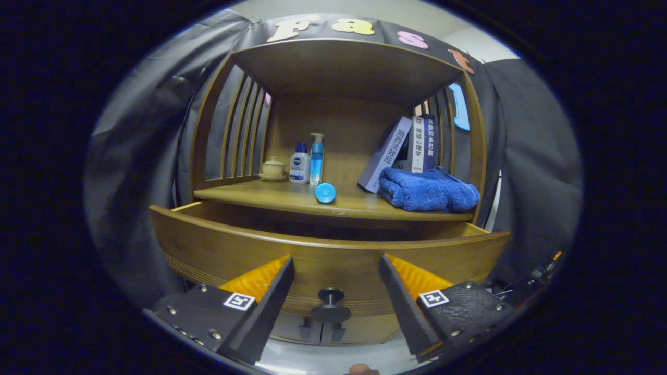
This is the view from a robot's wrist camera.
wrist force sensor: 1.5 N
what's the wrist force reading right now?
1.5 N
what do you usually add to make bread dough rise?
Yeast
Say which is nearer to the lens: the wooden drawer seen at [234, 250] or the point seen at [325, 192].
The wooden drawer is nearer.
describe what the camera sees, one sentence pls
A fisheye view of a wooden cabinet with an open drawer, and a shelf above it holding a lidded cup, bottles, books and a blue towel, with two gripper fingers in the foreground.
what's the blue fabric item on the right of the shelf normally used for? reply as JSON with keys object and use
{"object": "towel", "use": "drying or wiping things"}
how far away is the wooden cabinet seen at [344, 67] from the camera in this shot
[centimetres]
Close to 32.8 cm.
